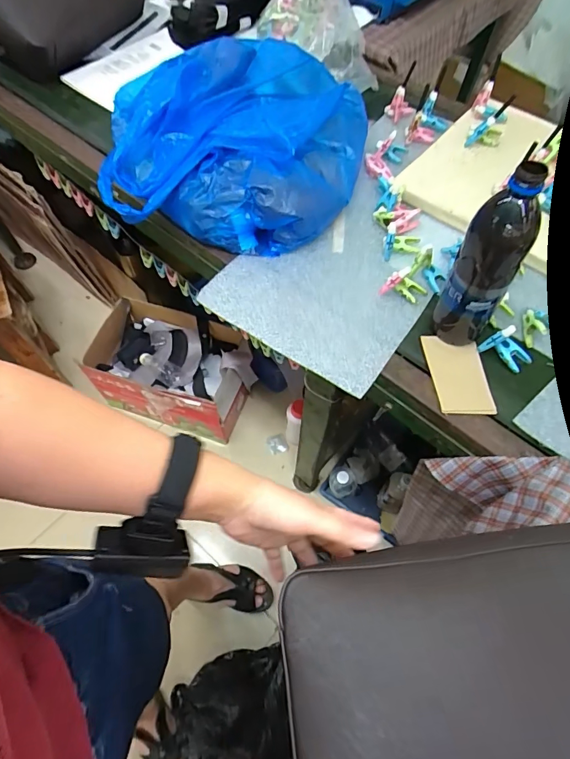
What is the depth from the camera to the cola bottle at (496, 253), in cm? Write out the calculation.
Edge pixels: (541, 162), (440, 340)
True size parallel to the image plane ≈ 22.4 cm
Size in pixels = √((541 − 440)² + (340 − 162)²) = 205 px
Focal length ≈ 430 px
Depth = focal length × true size / size in pixels = 430 × 22.4 / 205 = 47.0 cm
